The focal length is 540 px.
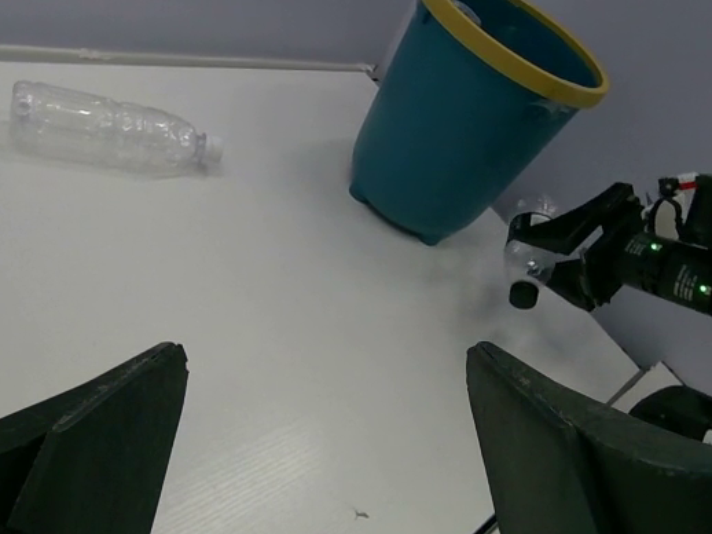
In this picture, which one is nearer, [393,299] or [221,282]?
[221,282]

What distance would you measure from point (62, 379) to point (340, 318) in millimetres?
274

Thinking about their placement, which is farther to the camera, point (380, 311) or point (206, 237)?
point (380, 311)

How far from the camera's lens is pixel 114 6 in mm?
684

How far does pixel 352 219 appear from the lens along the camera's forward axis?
70.3cm

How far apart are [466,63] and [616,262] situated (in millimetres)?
248

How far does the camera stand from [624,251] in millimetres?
524

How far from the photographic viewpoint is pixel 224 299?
0.528m

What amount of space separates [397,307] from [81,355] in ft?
1.120

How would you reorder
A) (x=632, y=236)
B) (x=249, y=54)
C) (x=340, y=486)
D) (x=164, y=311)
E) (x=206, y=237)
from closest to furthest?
(x=340, y=486) → (x=164, y=311) → (x=632, y=236) → (x=206, y=237) → (x=249, y=54)

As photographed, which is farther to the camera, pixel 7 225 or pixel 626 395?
pixel 626 395

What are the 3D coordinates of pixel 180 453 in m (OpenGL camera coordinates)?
(-0.137, -0.146, -0.411)

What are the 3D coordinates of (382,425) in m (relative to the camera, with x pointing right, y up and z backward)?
(0.026, -0.153, -0.513)

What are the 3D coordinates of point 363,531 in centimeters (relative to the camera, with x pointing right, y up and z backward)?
(0.6, -22.0, -43.7)

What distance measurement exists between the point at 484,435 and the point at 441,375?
0.472m

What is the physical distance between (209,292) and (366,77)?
62.3 centimetres

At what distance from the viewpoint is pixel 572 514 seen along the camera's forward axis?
0.081 meters

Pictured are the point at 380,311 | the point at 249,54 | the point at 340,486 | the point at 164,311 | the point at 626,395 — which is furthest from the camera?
the point at 249,54

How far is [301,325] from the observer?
550 millimetres

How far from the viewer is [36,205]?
0.501m

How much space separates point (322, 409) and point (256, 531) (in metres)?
0.127

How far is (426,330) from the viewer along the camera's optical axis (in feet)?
2.061

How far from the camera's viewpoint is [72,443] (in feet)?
0.282
